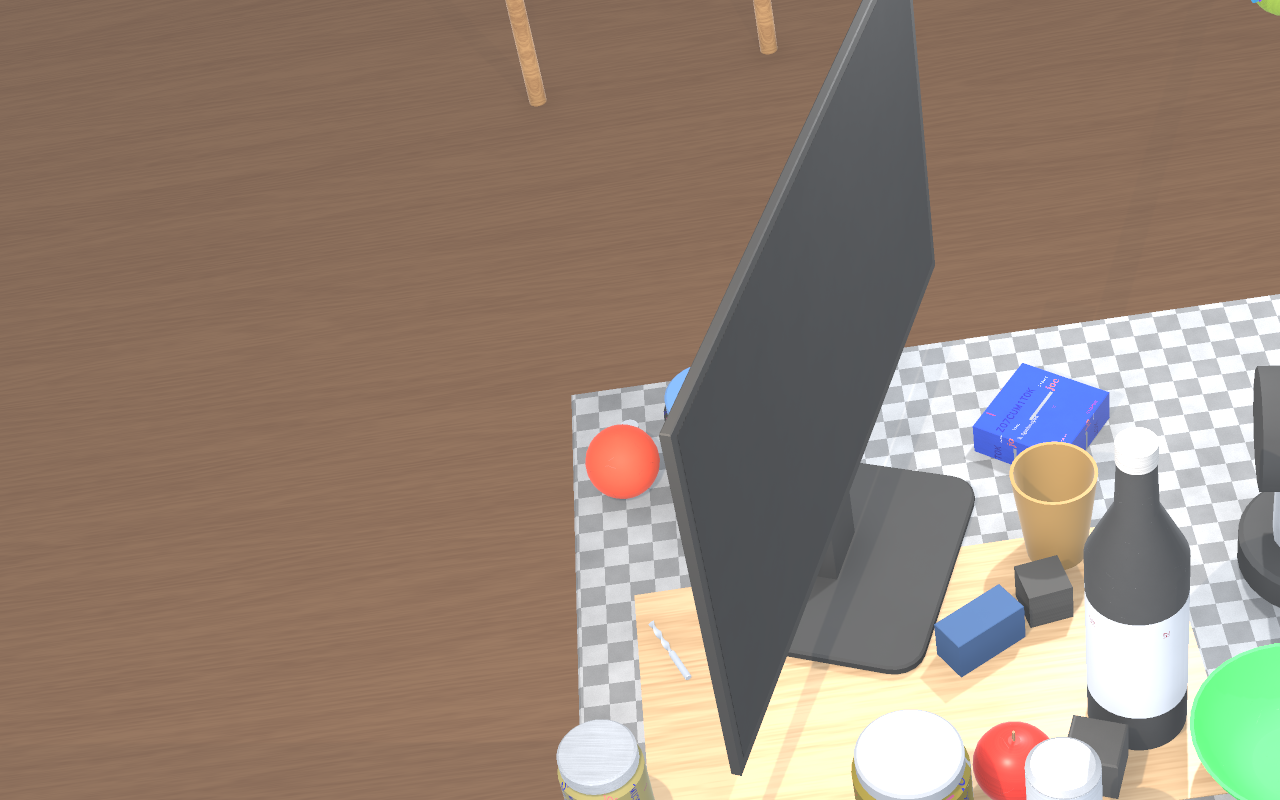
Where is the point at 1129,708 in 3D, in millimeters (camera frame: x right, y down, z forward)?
(370, 233, 1651)

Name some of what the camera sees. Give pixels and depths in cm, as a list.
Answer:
- ball (622, 461): 192.0 cm
- monitor (818, 404): 168.2 cm

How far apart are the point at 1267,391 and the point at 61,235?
228.0 cm

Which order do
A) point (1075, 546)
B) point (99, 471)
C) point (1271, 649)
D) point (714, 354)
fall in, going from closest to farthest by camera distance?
point (714, 354) → point (1271, 649) → point (1075, 546) → point (99, 471)

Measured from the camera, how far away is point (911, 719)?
1600 mm

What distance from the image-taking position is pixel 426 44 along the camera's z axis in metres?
3.674

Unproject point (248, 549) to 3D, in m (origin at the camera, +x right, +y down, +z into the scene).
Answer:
(-0.516, 0.197, 2.882)

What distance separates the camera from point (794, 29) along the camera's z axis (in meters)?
3.537

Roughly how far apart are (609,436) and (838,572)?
24.1 cm

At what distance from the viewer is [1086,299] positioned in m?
2.973

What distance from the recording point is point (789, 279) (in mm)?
1568

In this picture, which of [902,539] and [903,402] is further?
[903,402]

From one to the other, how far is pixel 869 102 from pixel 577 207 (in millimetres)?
1610

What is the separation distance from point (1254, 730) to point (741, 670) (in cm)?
41.3

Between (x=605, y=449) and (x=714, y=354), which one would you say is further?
(x=605, y=449)

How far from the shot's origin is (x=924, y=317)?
2.998m

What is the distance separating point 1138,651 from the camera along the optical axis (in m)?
1.603

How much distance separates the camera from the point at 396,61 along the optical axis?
3.651 m
